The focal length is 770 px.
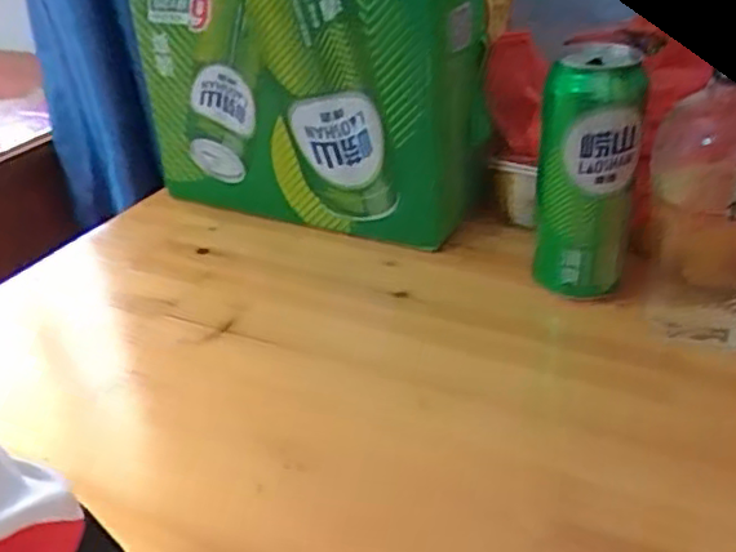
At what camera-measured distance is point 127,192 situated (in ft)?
2.988

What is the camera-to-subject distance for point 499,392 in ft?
1.529

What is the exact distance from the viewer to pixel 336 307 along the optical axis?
1.834 feet

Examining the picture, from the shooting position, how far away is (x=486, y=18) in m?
0.635

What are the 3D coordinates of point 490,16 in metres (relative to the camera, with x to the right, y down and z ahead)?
(0.101, -0.216, 0.635)

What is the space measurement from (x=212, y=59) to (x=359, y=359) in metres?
0.288

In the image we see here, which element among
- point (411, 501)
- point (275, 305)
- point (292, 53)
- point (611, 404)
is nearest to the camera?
point (411, 501)

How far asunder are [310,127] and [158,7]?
0.171 m

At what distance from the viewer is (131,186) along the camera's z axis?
88.9 centimetres

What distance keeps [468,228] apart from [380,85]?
0.138 m

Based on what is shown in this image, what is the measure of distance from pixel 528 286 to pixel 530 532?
0.222 m

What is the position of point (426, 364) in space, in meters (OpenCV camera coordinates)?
(0.038, 0.057, 0.492)

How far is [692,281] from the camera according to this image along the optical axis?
0.469m

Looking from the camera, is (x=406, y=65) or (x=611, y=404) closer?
(x=611, y=404)

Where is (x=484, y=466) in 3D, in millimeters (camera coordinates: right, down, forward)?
(62, 100, 403)

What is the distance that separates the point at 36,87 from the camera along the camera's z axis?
43.27 inches

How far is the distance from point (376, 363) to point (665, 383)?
17.8 centimetres

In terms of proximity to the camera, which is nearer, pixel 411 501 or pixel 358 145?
pixel 411 501

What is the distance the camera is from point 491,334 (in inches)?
20.24

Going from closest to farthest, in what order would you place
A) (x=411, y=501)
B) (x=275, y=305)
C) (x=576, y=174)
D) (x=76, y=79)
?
1. (x=411, y=501)
2. (x=576, y=174)
3. (x=275, y=305)
4. (x=76, y=79)

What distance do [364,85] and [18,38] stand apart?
790 millimetres

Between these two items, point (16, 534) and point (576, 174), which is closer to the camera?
point (16, 534)

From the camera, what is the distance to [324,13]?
0.570 m
